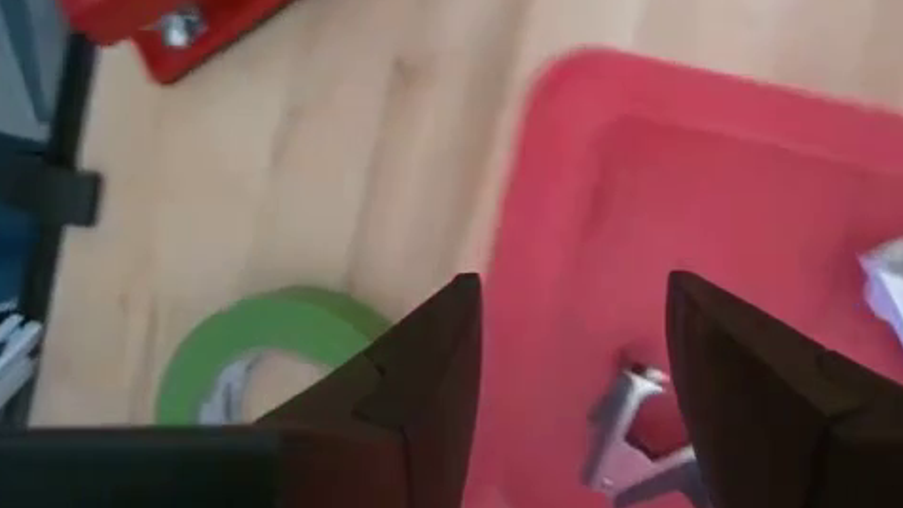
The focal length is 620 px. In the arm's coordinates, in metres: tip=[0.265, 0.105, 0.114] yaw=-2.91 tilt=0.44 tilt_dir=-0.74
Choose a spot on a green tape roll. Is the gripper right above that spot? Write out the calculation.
Green tape roll: pixel (312, 323)
Spot straight below the gripper: (634, 244)
Error right in the image ≈ -0.123 m
Error up in the image ≈ -0.032 m
Image right, in the arm's axes = (cos(yaw), sin(yaw)) = (cos(-2.91), sin(-2.91)) = (-0.973, -0.230)
Image up, in the arm's axes = (-sin(yaw), cos(yaw)) = (0.230, -0.973)
Move = error right × image right + error up × image up = -0.123 × (-0.973, -0.230) + (-0.032) × (0.230, -0.973) = (0.112, 0.059) m
New position = tip + move = (0.265, 0.105) + (0.112, 0.059) = (0.377, 0.164) m
Length of the move = √(0.112² + 0.059²) = 0.127 m
Lined up (within 0.02 m)? 0.127 ≥ 0.02, so no
